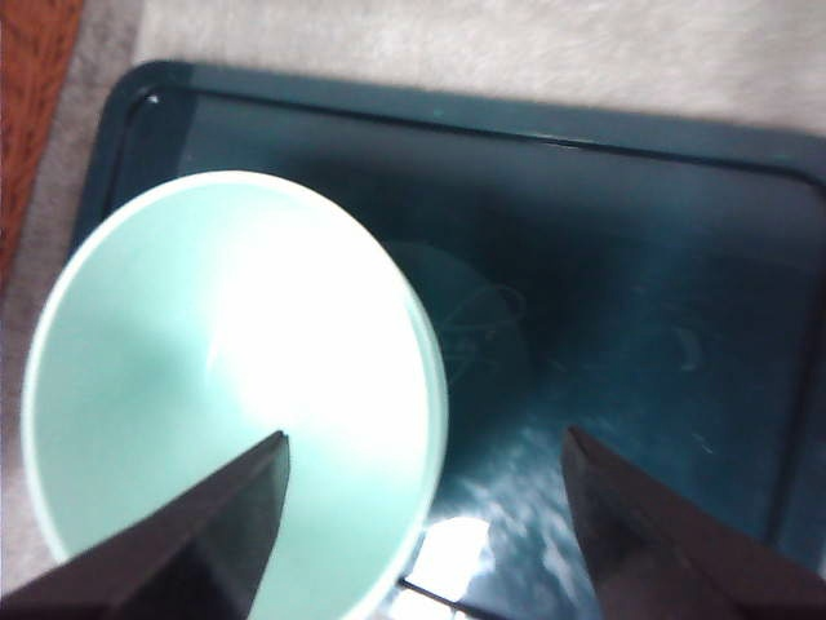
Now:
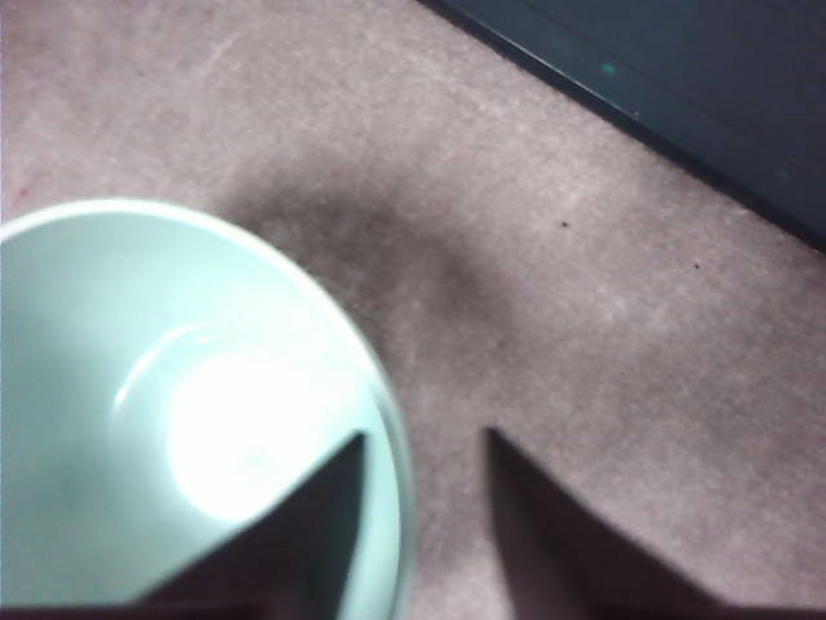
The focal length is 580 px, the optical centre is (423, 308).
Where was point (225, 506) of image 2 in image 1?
out of view
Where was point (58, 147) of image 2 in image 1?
out of view
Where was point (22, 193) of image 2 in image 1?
out of view
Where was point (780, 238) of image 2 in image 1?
out of view
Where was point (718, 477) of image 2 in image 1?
out of view
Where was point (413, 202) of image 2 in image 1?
out of view
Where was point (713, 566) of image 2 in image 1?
out of view
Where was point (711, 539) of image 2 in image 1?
out of view
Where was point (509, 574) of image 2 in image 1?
on the gripper
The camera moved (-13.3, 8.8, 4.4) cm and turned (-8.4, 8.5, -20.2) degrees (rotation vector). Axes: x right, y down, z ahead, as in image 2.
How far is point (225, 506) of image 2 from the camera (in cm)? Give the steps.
Same point in image 1: out of view, so can't triangulate
Depth: about 16.3 cm
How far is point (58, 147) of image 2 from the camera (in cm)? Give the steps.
Same point in image 1: out of view, so can't triangulate
Depth: about 17.5 cm
